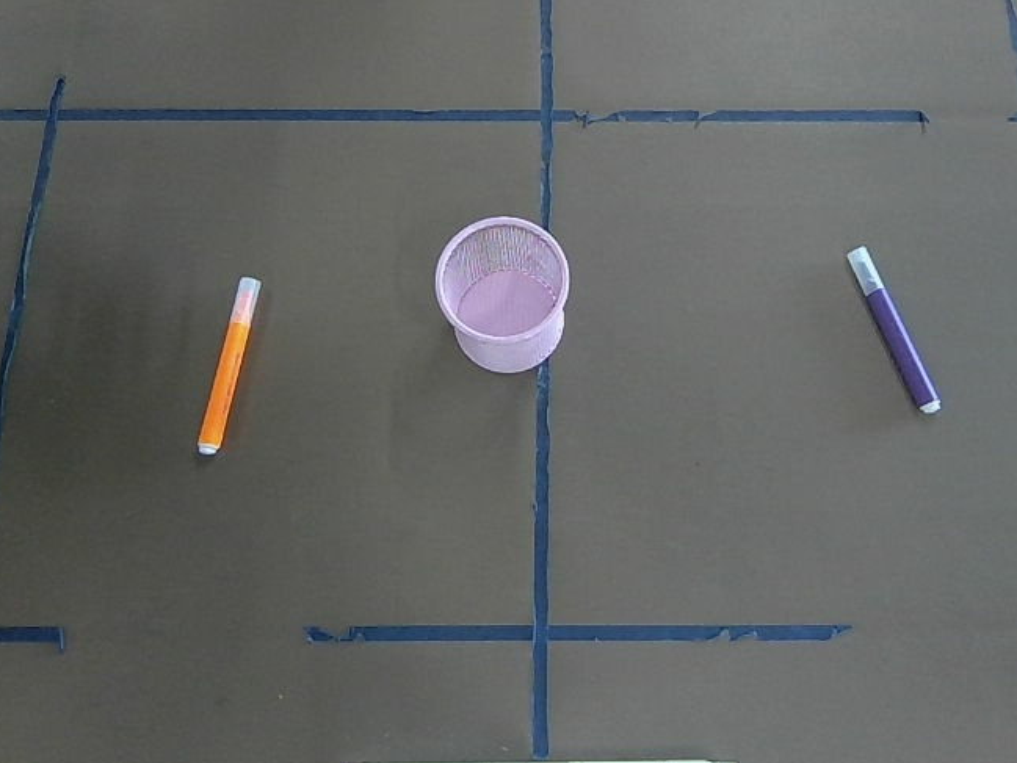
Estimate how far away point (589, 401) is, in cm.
81.8
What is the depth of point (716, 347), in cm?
82.9
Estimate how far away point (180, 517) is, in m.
0.79
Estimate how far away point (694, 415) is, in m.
0.81
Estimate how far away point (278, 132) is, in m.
0.89
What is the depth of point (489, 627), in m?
0.76
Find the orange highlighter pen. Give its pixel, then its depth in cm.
(221, 395), 80.3 cm
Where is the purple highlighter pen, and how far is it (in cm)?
(892, 329), 82.7 cm
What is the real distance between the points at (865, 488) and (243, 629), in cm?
45.0
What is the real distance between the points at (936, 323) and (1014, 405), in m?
0.08
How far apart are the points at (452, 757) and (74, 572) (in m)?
0.29
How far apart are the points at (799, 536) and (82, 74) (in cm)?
67.6
